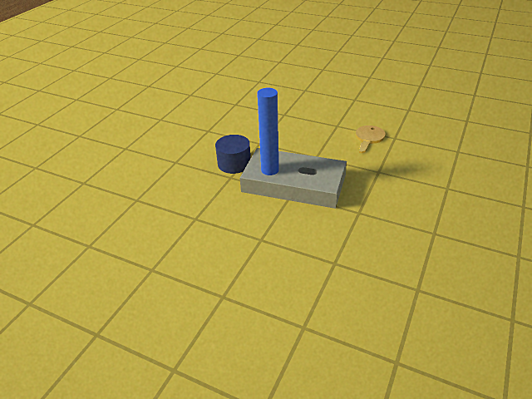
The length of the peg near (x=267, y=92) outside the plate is 7 centimeters.
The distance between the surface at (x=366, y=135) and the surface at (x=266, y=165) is 12 centimeters.
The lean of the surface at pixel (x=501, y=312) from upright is 90 deg.
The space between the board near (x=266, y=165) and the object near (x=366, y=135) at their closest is 4 centimeters.
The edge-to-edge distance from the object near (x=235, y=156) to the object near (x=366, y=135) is 10 centimeters.
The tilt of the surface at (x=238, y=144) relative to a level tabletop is 0 deg.
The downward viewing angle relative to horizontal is 40 deg.
